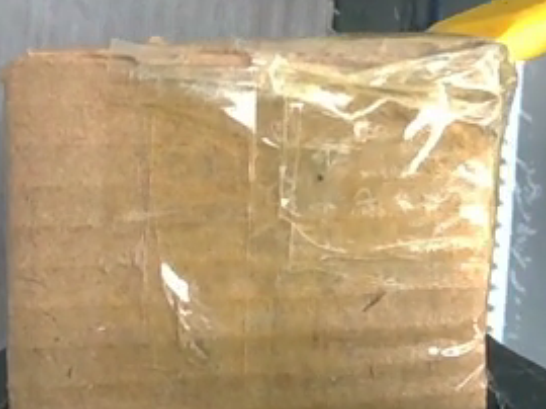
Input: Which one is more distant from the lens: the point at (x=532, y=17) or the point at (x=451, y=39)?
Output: point at (x=532, y=17)
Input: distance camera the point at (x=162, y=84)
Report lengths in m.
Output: 0.077
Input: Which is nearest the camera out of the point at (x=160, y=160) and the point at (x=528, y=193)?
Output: point at (x=160, y=160)
